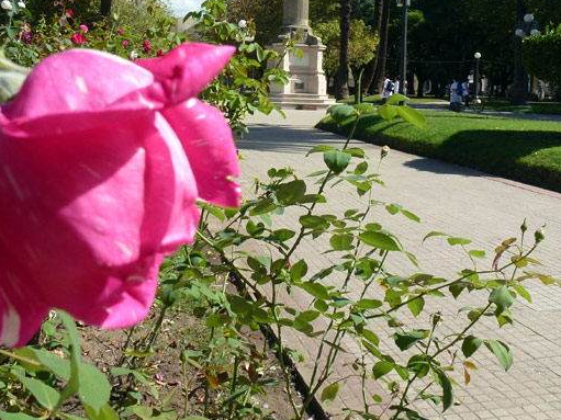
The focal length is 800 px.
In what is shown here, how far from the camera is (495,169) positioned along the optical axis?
12.2 m

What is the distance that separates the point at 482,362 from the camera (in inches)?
178

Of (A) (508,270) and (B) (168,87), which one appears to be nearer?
(B) (168,87)

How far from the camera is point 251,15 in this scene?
41847mm

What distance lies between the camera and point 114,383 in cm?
340

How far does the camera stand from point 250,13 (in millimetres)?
42473

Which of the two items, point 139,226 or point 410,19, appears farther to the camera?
point 410,19

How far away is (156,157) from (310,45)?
27.7 m

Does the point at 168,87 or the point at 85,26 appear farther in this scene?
the point at 85,26

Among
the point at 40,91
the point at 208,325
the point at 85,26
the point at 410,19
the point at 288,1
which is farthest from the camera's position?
the point at 410,19

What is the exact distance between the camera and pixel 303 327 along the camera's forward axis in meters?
2.05

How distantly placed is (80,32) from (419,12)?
46864 mm

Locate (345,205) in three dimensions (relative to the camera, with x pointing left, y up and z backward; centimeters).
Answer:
(-75, 5, -919)

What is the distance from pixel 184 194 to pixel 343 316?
1.77 meters

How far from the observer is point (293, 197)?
5.99 ft

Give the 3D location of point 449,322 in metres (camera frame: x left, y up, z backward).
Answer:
(-1.12, -0.75, -5.22)

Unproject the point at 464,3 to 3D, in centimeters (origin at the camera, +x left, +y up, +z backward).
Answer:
(-1086, 1215, -4656)

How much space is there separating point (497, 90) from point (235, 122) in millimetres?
59214

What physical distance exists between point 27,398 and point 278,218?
6.16 metres

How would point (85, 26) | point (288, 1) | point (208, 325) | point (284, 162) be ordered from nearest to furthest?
point (208, 325)
point (85, 26)
point (284, 162)
point (288, 1)

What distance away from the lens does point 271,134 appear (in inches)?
692

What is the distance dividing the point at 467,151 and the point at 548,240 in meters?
5.95

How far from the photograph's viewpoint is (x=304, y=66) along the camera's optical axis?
91.3ft
